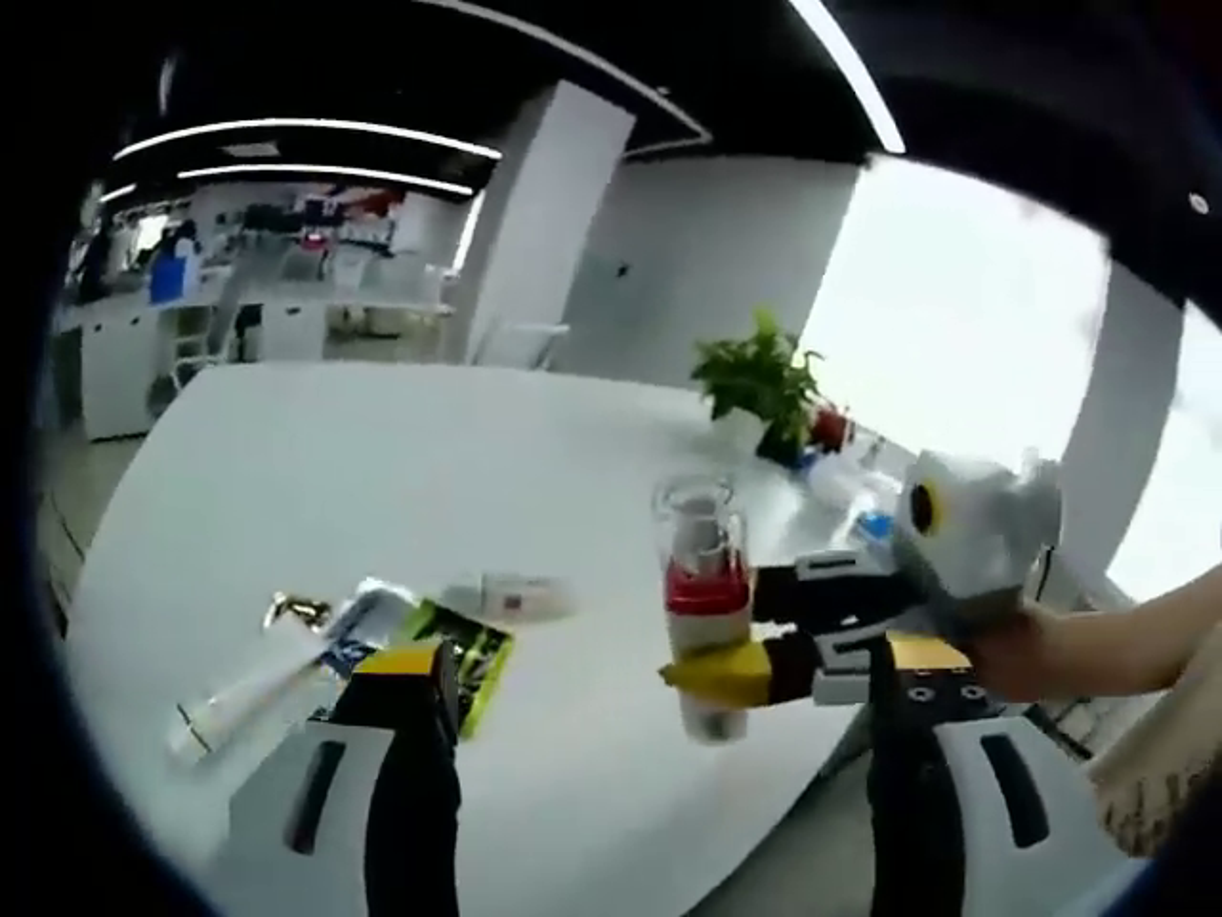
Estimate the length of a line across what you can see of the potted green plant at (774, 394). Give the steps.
Real size ≈ 34.3 cm
Opposite edges: (711, 340), (810, 424)
Size in pixels = √((810 - 711)² + (424 - 340)²) = 130 px
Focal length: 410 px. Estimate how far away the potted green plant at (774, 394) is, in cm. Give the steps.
Distance = focal length × real size / size in pixels = 410 × 34.3 / 130 = 108.2 cm
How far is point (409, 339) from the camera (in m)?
3.760
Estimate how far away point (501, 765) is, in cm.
21.7
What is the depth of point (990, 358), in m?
1.538
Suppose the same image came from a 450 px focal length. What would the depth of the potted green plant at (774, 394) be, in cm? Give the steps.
Distance = focal length × real size / size in pixels = 450 × 34.3 / 130 = 118.7 cm
